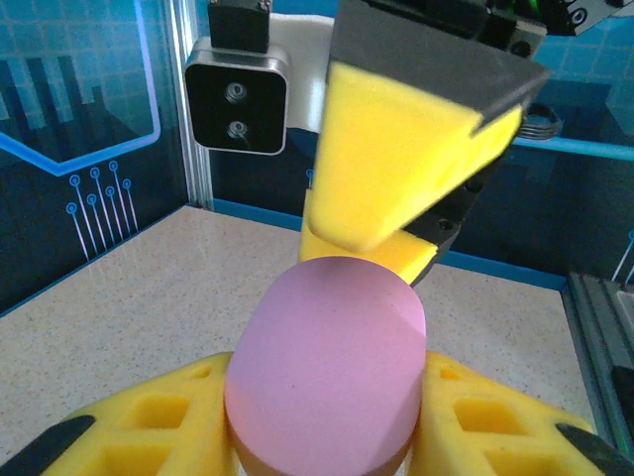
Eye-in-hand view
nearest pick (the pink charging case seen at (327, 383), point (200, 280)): pink charging case seen at (327, 383)
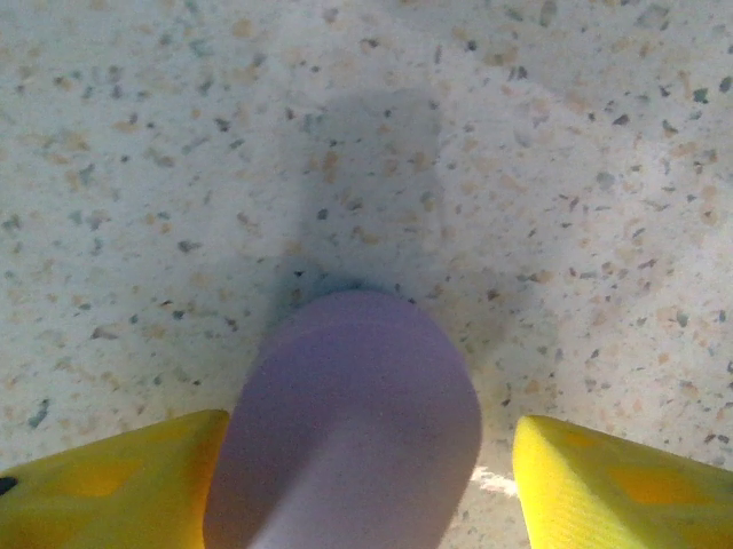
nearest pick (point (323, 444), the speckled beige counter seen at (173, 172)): point (323, 444)
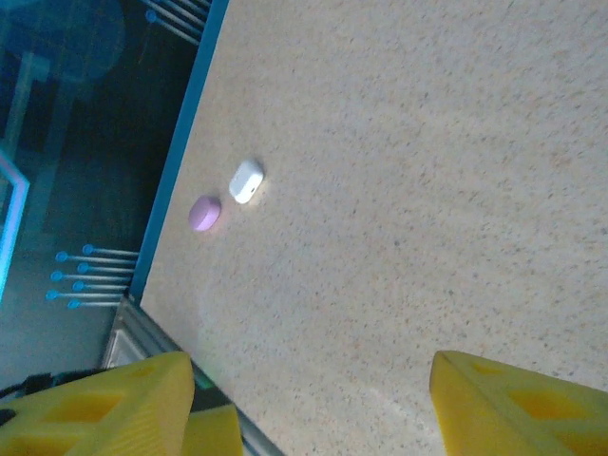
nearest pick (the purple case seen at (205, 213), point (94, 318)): purple case seen at (205, 213)
